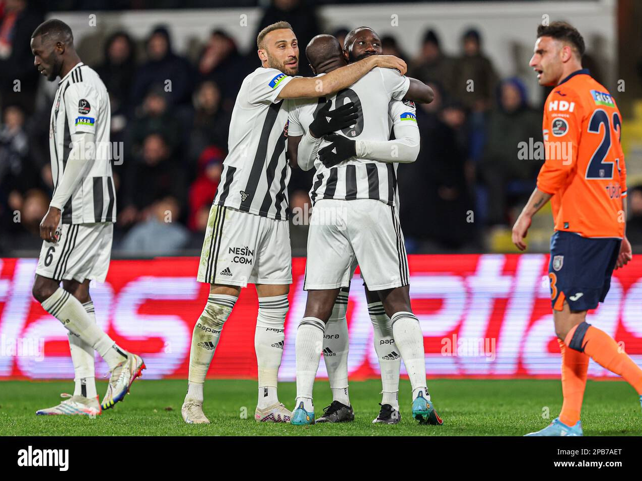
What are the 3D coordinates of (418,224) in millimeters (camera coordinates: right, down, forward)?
(1070, -175, 9423)

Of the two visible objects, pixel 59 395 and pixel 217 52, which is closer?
pixel 59 395

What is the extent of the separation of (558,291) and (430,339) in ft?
10.8

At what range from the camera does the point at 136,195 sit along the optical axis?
33.4 feet

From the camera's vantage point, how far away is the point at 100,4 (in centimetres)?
1203

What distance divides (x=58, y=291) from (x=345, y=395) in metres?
2.03

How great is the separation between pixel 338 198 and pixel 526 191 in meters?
5.62

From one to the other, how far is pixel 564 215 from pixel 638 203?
17.0 feet

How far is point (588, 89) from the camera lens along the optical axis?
4.36m

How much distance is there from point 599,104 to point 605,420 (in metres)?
2.01

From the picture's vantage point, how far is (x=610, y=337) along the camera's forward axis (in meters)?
4.16

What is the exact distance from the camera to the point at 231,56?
431 inches

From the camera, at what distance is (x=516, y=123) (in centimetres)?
978

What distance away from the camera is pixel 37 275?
5.72 meters

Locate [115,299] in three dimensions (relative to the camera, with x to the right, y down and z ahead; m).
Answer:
(-1.89, 0.54, 7.84)

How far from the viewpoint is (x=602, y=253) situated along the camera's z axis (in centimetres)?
431

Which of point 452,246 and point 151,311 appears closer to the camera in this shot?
point 151,311

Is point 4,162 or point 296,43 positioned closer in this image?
point 296,43

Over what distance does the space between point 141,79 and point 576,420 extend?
320 inches

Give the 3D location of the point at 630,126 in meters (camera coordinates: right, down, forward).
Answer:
(4.02, -1.48, 11.12)

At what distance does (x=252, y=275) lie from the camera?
5.41 meters
